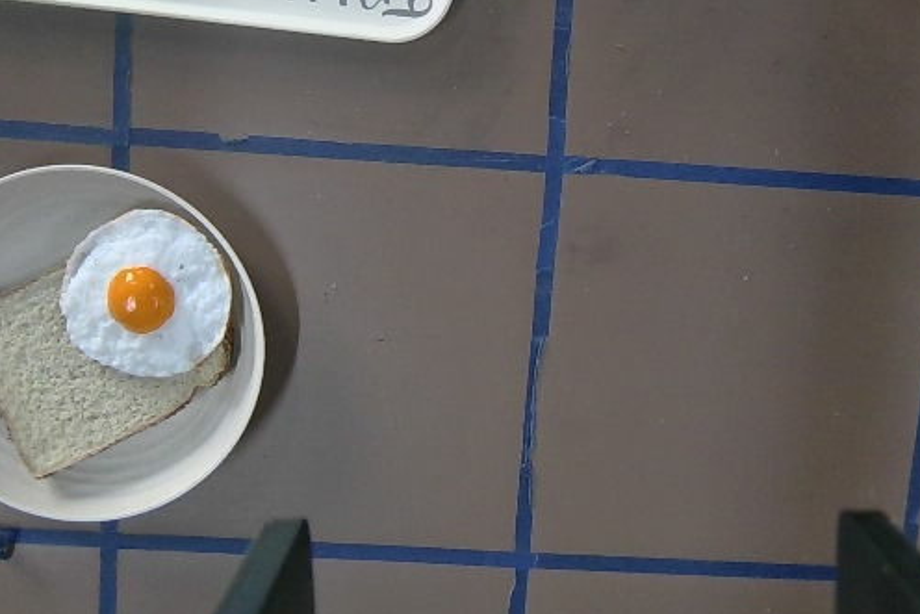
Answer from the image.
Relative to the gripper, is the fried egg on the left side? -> yes
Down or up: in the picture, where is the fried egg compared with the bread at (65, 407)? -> up
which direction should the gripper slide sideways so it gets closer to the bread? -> left
